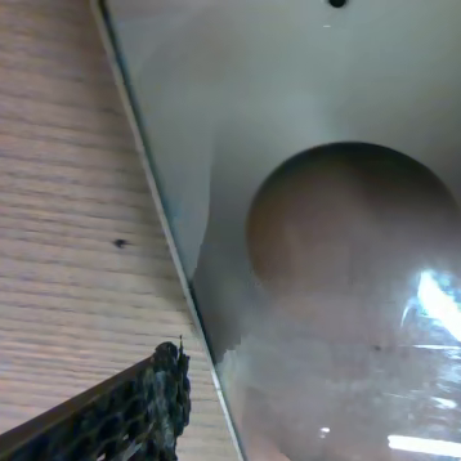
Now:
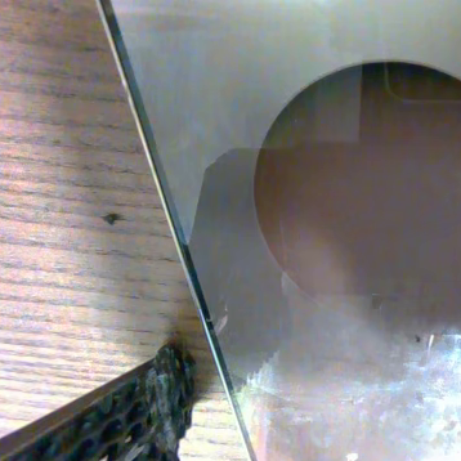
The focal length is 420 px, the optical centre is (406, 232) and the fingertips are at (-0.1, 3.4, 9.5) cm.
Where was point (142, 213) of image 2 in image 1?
[147, 239]
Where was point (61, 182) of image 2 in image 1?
[77, 213]
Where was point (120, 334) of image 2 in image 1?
[124, 336]
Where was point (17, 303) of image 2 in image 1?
[33, 310]
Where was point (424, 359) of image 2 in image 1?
[382, 364]
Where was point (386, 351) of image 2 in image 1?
[351, 357]
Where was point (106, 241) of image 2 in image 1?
[114, 261]
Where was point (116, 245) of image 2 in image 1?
[123, 264]
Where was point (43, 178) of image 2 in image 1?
[61, 209]
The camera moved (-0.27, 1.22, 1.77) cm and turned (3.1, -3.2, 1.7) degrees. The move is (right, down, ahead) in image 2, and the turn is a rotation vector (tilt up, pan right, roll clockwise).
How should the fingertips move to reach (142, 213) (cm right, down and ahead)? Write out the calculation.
Same point in image 1: (147, 239)
Lens distortion: small
With the camera's turn undone = (147, 239) rotated by (-3.1, 3.2, -1.7) degrees = (178, 268)
Shift in y = 268 - 213 = 55 px
Pixels from centre = 268 - 232 = 36 px
Depth = (focal length * move down - pixels from centre * move ahead) / shift = (420 * 1.22 - 36 * 1.77) / 55 = (512.4 - 63.72) / 55 = 448.68 / 55 = 8.2 cm
Right of the camera = (x - centre x) * depth / focal length = (142 - 406) * 8.2 / 420 = -5.2 cm
Down from the camera = (y - centre y) * depth / focal length = (213 - 232) * 8.2 / 420 = -0.4 cm
Offset = (right, down, depth) - fingertips = (-5.2, -0.4, 8.2) - (-0.1, 3.4, 9.5) = (-5.1, -3.8, -1.3) cm
Between the fingers? no
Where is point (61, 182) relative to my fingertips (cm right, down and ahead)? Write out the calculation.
Same point in image 1: (77, 213)
Lens distortion: small
With the camera's turn undone = (77, 213) rotated by (-3.1, 3.2, -1.7) degrees = (113, 245)
Shift in y = 245 - 182 = 63 px
Pixels from centre = 245 - 232 = 13 px
Depth = (focal length * move down - pixels from centre * move ahead) / shift = (420 * 1.22 - 13 * 1.77) / 63 = (512.4 - 23.01) / 63 = 489.39 / 63 = 7.8 cm
Right of the camera = (x - centre x) * depth / focal length = (61 - 406) * 7.8 / 420 = -6.4 cm
Down from the camera = (y - centre y) * depth / focal length = (182 - 232) * 7.8 / 420 = -0.9 cm
Offset = (right, down, depth) - fingertips = (-6.4, -0.9, 7.8) - (-0.1, 3.4, 9.5) = (-6.3, -4.3, -1.7) cm
Between the fingers? no
